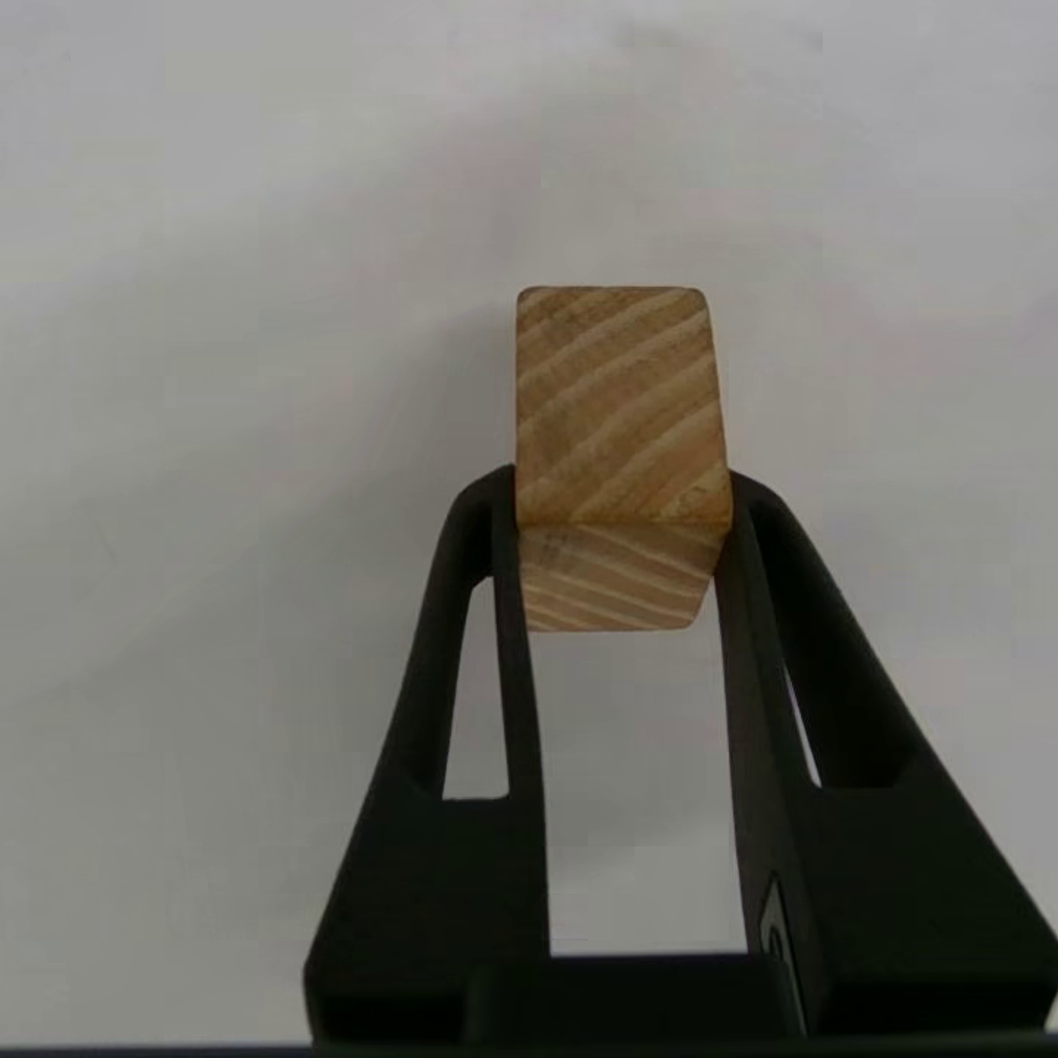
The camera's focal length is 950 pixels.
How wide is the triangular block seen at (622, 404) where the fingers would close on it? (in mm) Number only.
26

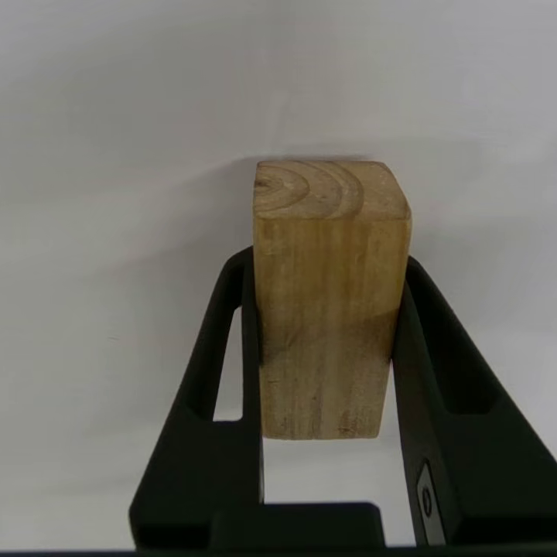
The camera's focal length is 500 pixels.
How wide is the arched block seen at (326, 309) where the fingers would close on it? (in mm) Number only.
30

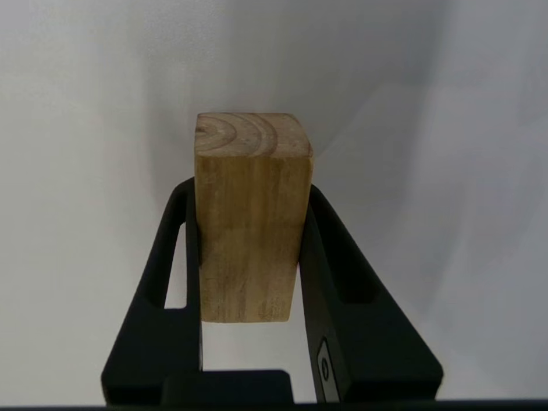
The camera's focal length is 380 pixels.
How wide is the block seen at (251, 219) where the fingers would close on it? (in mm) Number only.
30

